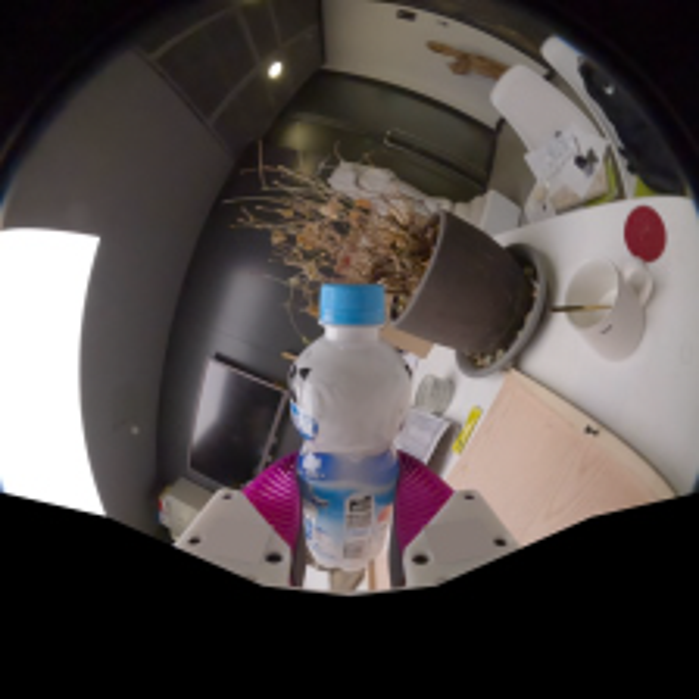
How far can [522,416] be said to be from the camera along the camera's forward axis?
32.2 cm

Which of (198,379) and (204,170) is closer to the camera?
(204,170)

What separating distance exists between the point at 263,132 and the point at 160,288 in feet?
7.113

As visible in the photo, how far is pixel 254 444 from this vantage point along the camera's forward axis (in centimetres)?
264.1

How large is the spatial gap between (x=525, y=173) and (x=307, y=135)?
2.407m

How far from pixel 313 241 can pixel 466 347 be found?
342 millimetres

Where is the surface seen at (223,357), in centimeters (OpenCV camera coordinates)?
(-131.9, 9.6, 259.4)

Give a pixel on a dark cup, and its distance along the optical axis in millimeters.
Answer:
[479,288], 352 millimeters

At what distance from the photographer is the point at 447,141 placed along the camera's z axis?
2.457 m

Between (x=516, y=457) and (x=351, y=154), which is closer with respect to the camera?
(x=516, y=457)

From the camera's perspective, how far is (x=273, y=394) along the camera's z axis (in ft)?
8.375

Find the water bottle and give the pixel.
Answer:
(351, 422)

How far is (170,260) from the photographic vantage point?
2.074 m

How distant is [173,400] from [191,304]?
1.170 meters

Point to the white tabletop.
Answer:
(669, 372)

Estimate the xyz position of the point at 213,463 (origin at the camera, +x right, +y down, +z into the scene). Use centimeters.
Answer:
(-160.1, 134.3, 267.6)

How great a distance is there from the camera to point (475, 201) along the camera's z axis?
1.805m

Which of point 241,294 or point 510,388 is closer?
point 510,388

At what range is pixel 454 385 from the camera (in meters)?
0.574

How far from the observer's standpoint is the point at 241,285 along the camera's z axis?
249.5 centimetres
